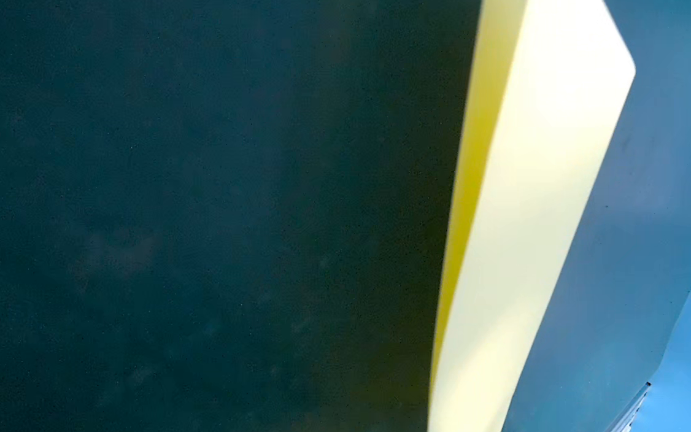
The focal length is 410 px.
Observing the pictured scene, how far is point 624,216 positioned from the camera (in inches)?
6.64

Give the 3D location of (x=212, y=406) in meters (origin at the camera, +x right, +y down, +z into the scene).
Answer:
(-0.021, 0.029, 0.071)

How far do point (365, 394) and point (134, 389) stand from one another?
0.05m

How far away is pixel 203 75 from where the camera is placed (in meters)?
0.06

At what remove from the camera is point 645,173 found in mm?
163

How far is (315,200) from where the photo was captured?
0.236 ft

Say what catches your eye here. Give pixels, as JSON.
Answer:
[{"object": "sheet", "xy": [537, 190]}]

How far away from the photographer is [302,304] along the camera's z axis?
0.252ft

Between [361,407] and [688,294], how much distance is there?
0.47m

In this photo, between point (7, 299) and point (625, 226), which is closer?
point (7, 299)

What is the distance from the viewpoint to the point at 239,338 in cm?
7.1

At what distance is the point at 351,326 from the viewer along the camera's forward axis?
87 mm

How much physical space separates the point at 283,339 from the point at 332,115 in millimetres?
38

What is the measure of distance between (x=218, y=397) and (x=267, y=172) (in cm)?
3.6

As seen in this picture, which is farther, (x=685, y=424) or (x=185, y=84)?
(x=685, y=424)

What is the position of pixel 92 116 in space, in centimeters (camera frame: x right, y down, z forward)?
(-2.6, -1.0, 5.2)

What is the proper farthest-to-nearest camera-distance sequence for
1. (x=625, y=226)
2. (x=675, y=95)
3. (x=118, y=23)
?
(x=625, y=226) > (x=675, y=95) > (x=118, y=23)

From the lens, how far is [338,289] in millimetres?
81
